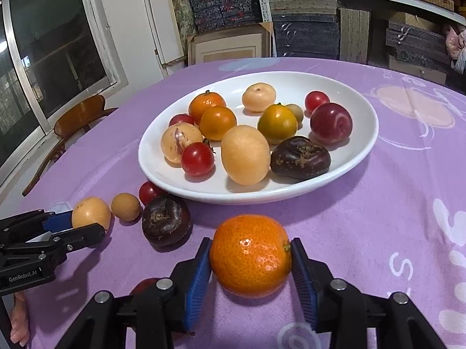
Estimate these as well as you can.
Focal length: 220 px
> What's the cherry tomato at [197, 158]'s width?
about 2.9 cm
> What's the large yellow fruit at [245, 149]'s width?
about 3.5 cm
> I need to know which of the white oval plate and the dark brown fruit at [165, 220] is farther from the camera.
the white oval plate
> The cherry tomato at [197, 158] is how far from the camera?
about 17.7 cm
